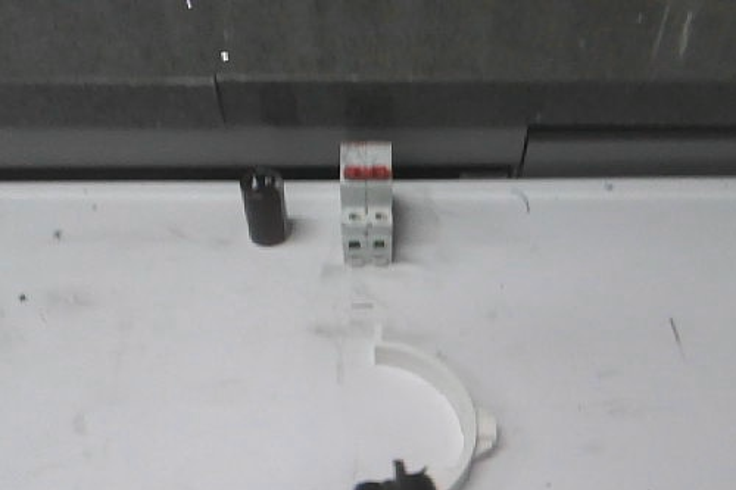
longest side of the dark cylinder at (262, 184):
0.06 metres
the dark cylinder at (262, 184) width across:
0.03 metres
